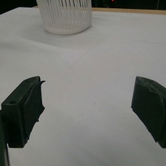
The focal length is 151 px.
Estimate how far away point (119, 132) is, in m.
0.151
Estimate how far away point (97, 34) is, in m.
0.330
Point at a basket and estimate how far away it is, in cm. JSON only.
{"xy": [67, 16], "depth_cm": 32.1}
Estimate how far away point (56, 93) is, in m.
0.206
